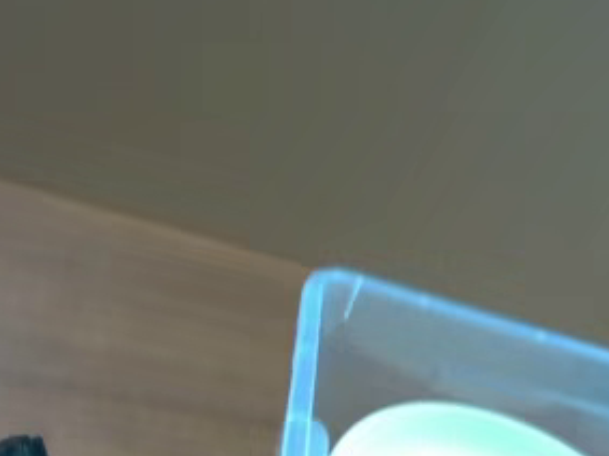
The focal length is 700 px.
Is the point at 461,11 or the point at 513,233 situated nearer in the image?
the point at 461,11

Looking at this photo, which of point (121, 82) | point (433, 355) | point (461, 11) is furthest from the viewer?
point (121, 82)

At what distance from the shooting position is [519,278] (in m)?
0.69

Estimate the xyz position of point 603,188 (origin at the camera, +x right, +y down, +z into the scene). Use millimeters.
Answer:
(286, -38, 638)

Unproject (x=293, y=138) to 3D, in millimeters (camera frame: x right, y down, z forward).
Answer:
(-7, -80, 632)

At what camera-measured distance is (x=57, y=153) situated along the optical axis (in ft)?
2.14

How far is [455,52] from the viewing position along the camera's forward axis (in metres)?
0.58

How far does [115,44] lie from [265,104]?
13.2 cm

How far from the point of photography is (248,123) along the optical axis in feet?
2.06

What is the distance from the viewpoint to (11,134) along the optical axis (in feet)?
2.11

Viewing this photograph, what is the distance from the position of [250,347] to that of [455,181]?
24.5 cm

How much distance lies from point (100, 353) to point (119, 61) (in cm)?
25.1

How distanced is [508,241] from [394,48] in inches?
8.78

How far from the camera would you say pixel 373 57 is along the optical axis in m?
0.59

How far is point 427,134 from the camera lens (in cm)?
62.2

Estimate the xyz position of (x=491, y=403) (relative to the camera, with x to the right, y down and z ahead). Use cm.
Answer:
(12.2, 11.4, 44.2)

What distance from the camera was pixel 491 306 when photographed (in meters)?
0.70

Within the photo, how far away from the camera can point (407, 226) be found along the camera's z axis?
0.67 metres

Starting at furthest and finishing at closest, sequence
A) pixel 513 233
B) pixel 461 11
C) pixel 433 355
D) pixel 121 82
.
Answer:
pixel 513 233 > pixel 121 82 > pixel 461 11 > pixel 433 355

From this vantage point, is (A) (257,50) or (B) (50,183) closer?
(A) (257,50)

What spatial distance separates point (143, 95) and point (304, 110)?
0.14 m

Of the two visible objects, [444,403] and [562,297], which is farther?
[562,297]

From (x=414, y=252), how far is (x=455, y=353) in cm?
25.8
